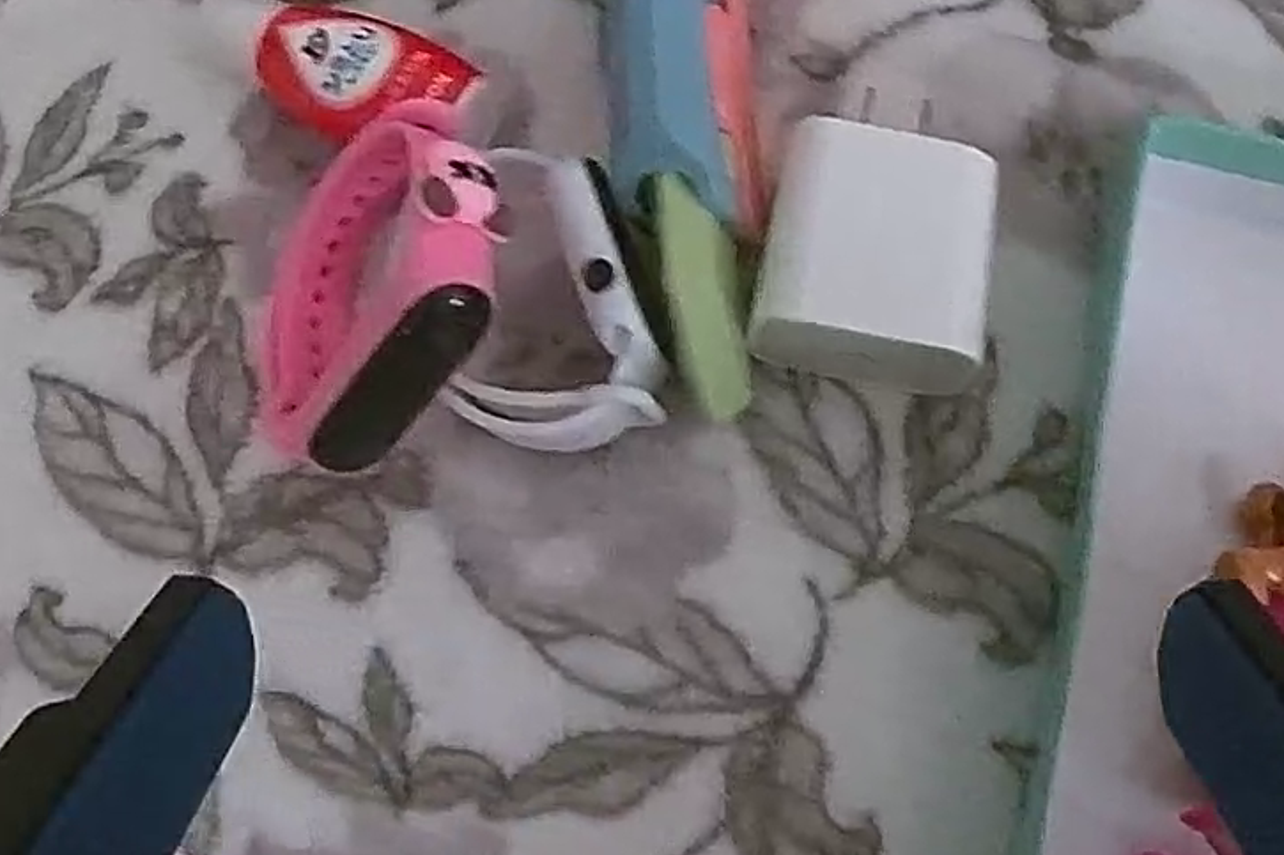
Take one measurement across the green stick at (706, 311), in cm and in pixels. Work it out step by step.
True size ≈ 4.5 cm
Endpoints: (676, 174), (730, 421)
Size in the image = √((730 − 676)² + (421 − 174)²) = 253 px
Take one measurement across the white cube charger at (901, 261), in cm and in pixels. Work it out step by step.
True size ≈ 4.1 cm
Endpoints: (768, 235), (990, 279)
Size in the image = √((990 − 768)² + (279 − 235)²) = 226 px
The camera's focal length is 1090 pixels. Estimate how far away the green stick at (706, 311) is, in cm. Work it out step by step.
Depth = focal length × true size / size in the image = 1090 × 4.5 / 253 = 19.4 cm
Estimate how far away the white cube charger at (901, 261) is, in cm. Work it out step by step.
Depth = focal length × true size / size in the image = 1090 × 4.1 / 226 = 19.8 cm
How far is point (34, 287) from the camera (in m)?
0.213
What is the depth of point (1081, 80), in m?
0.234
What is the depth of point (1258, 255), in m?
0.217
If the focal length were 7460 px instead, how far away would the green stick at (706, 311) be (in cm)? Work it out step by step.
Depth = focal length × true size / size in the image = 7460 × 4.5 / 253 = 132.7 cm
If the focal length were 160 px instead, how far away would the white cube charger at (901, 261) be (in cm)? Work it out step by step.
Depth = focal length × true size / size in the image = 160 × 4.1 / 226 = 2.9 cm
